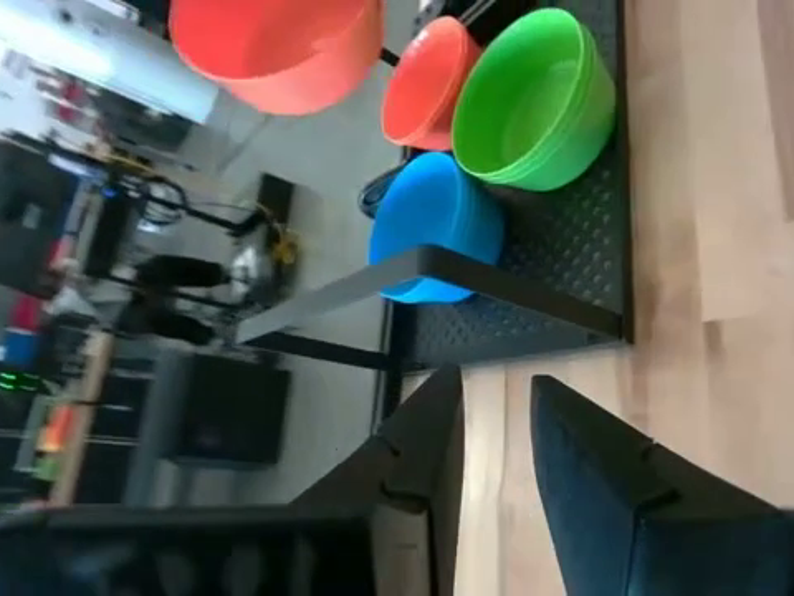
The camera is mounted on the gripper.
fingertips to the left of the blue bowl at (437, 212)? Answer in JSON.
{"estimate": false}
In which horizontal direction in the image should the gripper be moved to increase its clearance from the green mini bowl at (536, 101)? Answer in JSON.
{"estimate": "left"}
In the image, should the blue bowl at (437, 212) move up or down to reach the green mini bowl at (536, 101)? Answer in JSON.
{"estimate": "up"}
